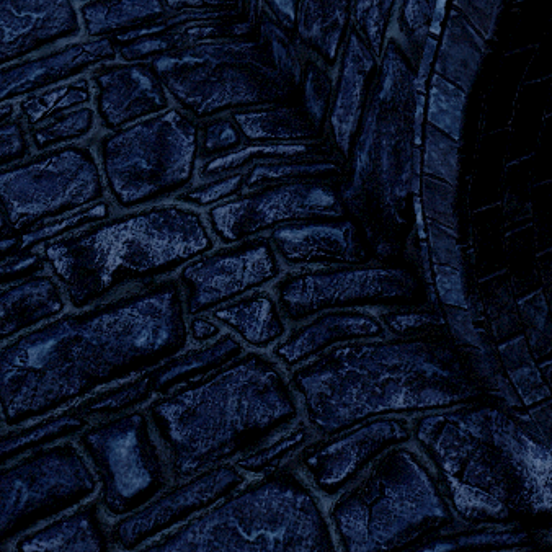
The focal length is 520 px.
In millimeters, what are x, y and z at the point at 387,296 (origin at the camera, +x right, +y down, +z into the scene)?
(610, 119, 2855)

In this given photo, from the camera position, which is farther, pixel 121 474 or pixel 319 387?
pixel 319 387

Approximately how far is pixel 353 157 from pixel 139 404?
179 cm

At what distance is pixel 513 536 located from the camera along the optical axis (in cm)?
240

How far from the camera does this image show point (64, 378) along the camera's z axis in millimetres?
2555

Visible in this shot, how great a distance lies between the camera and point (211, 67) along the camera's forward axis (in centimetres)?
345

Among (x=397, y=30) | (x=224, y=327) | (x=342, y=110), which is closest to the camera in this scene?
(x=397, y=30)

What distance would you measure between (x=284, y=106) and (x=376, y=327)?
5.00 ft

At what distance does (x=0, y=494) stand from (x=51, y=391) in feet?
1.62

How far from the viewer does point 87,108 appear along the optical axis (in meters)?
3.25

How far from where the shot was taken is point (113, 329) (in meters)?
2.68

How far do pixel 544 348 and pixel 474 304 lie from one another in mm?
452

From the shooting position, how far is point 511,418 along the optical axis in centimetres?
249

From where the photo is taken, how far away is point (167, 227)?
9.68 ft

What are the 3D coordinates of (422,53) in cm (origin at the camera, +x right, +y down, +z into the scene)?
(62, -94, 226)

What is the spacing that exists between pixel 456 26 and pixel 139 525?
2.40 m

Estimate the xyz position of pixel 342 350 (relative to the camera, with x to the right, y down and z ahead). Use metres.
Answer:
(0.35, 0.40, 2.73)

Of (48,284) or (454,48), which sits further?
(48,284)

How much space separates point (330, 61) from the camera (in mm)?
2956

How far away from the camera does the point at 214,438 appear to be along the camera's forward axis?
2.49 m

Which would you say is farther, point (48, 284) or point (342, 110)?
point (342, 110)

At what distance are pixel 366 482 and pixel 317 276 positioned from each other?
3.58 feet

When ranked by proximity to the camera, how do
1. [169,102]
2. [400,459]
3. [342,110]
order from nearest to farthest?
[400,459]
[342,110]
[169,102]
